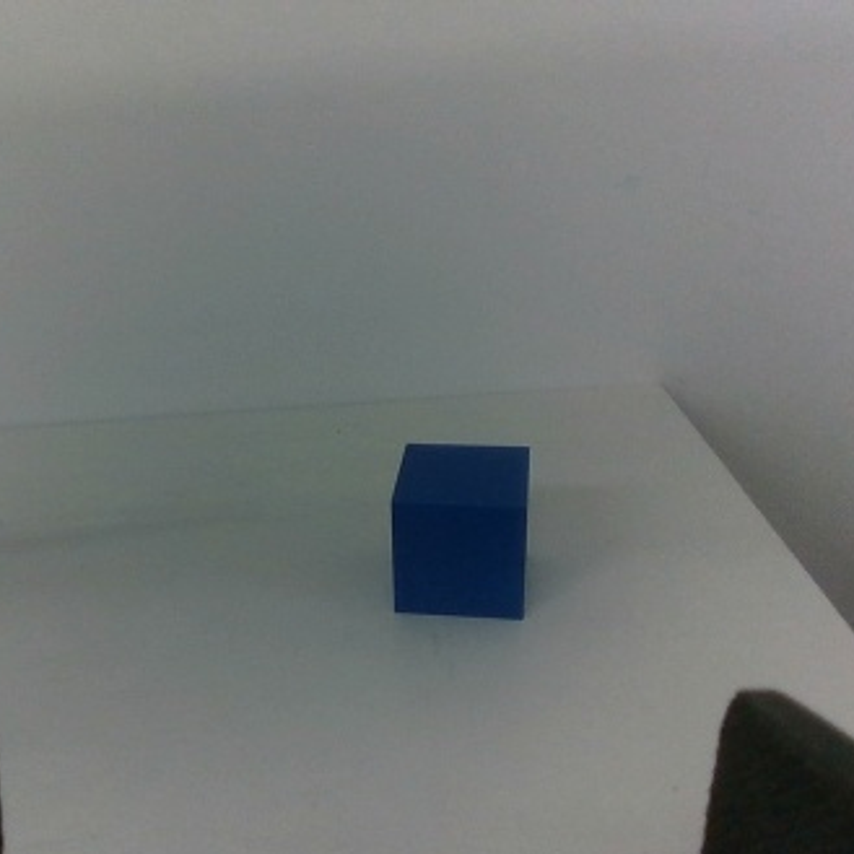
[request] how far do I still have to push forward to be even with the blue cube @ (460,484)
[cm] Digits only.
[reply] 32.3
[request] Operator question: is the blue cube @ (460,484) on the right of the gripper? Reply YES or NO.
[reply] YES
